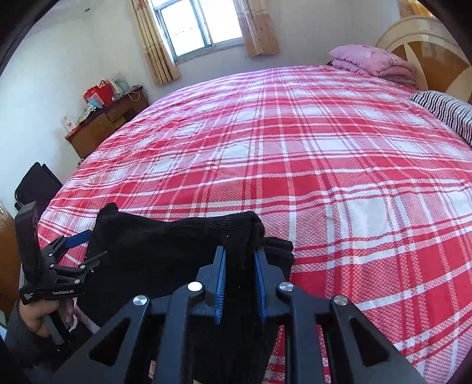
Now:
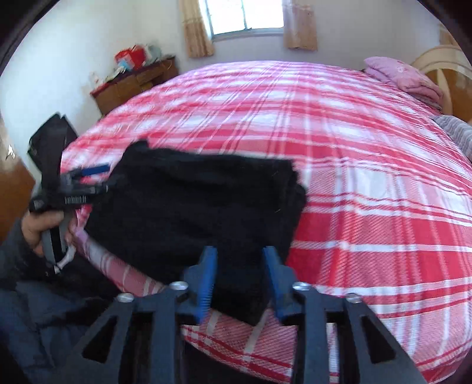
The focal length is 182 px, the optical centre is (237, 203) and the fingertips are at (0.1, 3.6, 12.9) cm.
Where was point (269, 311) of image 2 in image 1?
out of view
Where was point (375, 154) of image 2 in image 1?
[366, 170]
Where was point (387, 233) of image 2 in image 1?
[391, 280]
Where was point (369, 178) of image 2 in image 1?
[365, 210]
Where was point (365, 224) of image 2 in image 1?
[365, 275]
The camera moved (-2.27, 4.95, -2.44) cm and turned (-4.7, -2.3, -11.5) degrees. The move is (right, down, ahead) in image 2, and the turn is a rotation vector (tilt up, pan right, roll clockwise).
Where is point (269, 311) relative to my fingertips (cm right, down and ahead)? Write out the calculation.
In image 1: out of view, so can't triangulate
Depth ≈ 11.2 cm
Right of the camera ≈ 2.2 cm
Down from the camera ≈ 7.7 cm
From the fingertips = (right, down, depth) - fingertips = (2.2, 7.7, 11.2) - (0.1, 3.6, 12.9) = (2.1, 4.1, -1.7) cm
Would closing now pinch that exact spot? no
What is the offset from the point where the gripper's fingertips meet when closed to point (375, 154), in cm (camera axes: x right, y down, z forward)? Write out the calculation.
In image 1: (366, 170)
Lens distortion: too large to triangulate
Depth ≈ 20.6 cm
Right of the camera ≈ 20.6 cm
Down from the camera ≈ -7.3 cm
From the fingertips = (right, down, depth) - fingertips = (20.6, -7.3, 20.6) - (0.1, 3.6, 12.9) = (20.5, -10.9, 7.7) cm
Would closing now pinch that exact spot? no
